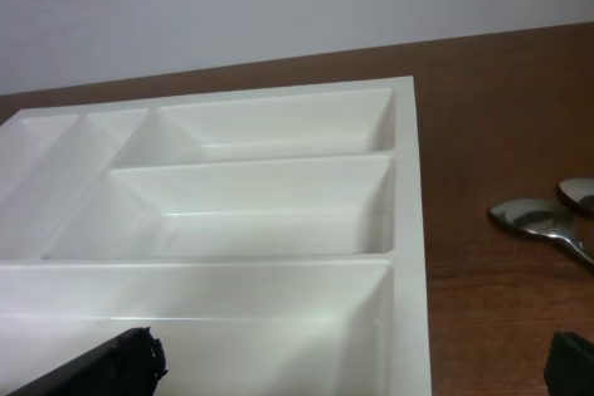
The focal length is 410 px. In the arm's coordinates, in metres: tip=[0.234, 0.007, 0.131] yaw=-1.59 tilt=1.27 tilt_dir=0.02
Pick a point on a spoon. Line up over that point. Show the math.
Spoon: at (537, 219)
Going straight down, the gripper lands: below the picture
Gap right in the picture ~ 0.122 m
Gap up in the picture ~ 0.168 m
Picture right, in the arm's axes = (cos(yaw), sin(yaw)) = (cos(-1.59), sin(-1.59)) = (-0.019, -1.000)
Picture up, in the arm's axes = (-sin(yaw), cos(yaw)) = (1.000, -0.019)
Move = gap right * picture right + gap up * picture up = 0.122 * (-0.019, -1.000) + 0.168 * (1.000, -0.019) = (0.166, -0.125) m
Goal = tip + move = (0.234, 0.007) + (0.166, -0.125) = (0.400, -0.118) m
Distance to move = sqrt(0.166**2 + (-0.125)**2) = 0.208 m
Lined up to begin with (within 0.02 m)? 0.208 >= 0.02, so no
